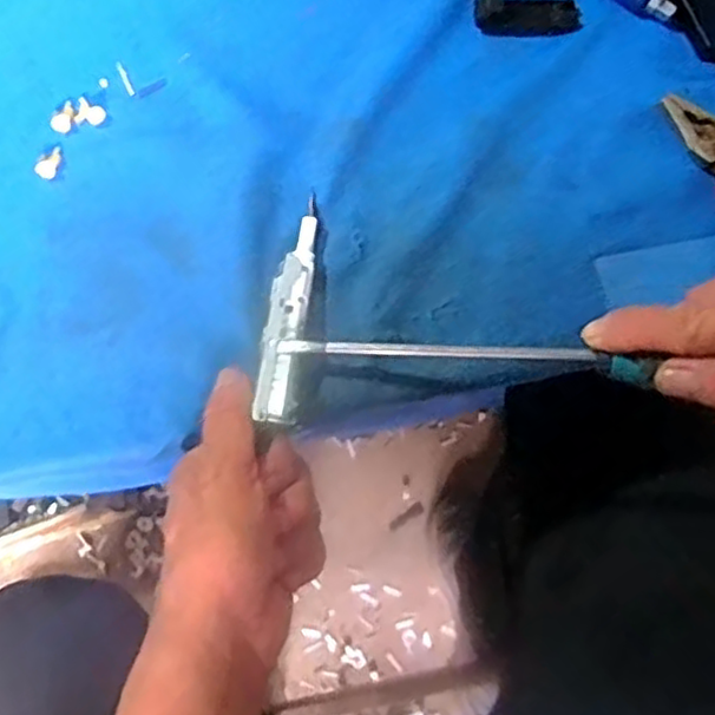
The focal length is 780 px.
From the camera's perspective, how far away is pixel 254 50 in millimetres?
417

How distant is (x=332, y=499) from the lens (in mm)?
989

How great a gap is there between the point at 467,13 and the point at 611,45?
0.273 feet

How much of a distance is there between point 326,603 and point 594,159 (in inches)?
27.86

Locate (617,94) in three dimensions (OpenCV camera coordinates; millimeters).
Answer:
(144, -146, 421)

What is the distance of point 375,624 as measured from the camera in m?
0.983

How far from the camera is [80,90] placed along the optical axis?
0.412 metres

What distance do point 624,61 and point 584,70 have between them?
0.024 metres

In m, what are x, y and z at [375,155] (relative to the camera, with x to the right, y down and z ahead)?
(0.010, -0.109, 0.409)

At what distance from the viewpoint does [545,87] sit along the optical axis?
1.390 ft

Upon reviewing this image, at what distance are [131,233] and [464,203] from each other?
0.175 m

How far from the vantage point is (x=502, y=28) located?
427 mm

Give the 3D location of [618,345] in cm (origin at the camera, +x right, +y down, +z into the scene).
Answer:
(10.6, -0.7, 32.7)

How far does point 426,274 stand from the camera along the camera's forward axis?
39.8 cm

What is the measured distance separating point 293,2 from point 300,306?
0.186 m

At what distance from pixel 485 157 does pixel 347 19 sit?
0.113 meters

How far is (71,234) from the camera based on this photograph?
0.398 m

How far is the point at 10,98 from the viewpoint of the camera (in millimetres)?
411
